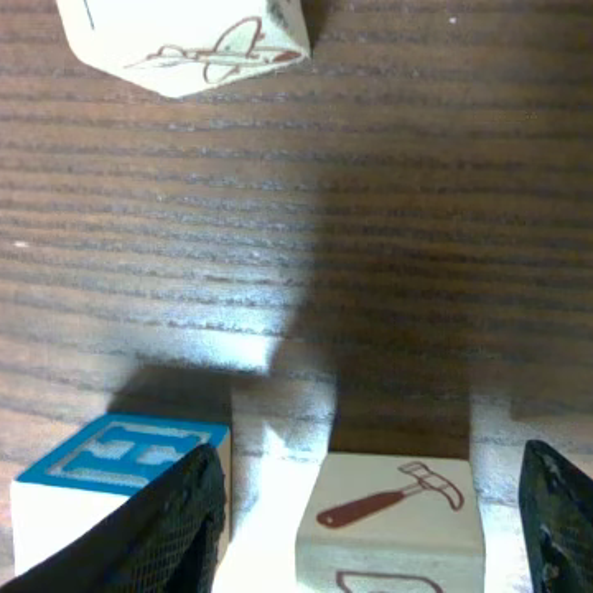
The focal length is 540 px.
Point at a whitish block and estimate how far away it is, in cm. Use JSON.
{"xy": [391, 537], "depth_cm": 8.5}
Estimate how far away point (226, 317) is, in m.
0.112
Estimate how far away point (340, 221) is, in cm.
10.6
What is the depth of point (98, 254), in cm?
11.2
